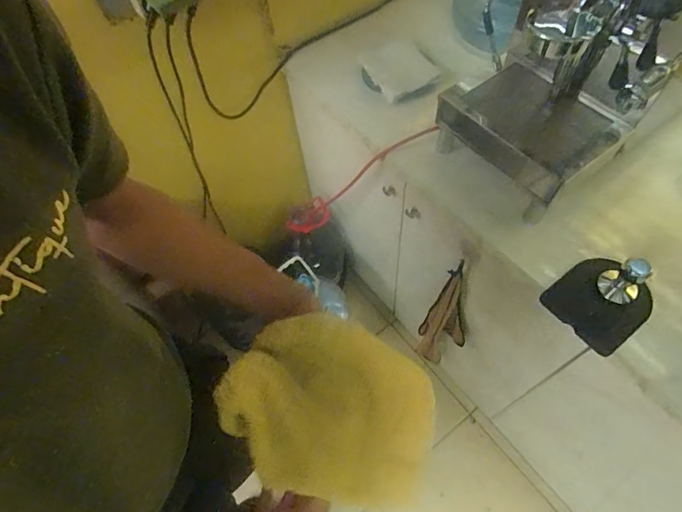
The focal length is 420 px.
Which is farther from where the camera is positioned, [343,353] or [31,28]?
[343,353]

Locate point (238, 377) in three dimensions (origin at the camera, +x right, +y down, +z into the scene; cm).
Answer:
(-10.7, 12.7, 44.2)

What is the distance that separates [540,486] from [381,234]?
3.010 ft

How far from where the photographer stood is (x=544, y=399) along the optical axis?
93.6 centimetres

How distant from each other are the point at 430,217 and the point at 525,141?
25.7 cm

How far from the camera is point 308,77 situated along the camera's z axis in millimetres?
1011

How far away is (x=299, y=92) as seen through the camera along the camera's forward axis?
105.6 centimetres

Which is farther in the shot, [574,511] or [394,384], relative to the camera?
[574,511]

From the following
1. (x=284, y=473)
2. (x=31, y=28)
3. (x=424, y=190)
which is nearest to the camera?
(x=31, y=28)

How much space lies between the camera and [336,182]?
1.186 meters

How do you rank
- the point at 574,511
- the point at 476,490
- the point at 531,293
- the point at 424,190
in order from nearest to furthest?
1. the point at 531,293
2. the point at 424,190
3. the point at 574,511
4. the point at 476,490

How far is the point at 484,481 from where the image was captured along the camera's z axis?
1.347 meters

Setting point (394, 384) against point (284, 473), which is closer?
point (284, 473)

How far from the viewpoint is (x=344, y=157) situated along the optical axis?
103.6 cm

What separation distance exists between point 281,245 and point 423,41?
72.4cm

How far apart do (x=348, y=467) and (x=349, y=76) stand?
83.9cm

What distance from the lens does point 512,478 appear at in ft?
4.374

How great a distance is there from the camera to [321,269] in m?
1.373

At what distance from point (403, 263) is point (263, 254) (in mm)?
469

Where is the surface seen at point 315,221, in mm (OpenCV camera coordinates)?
(-81, -107, 1326)

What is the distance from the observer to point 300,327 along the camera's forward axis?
0.490 meters

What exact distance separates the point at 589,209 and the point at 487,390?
553mm

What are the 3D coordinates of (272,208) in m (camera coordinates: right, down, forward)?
(-0.223, -0.155, 1.370)
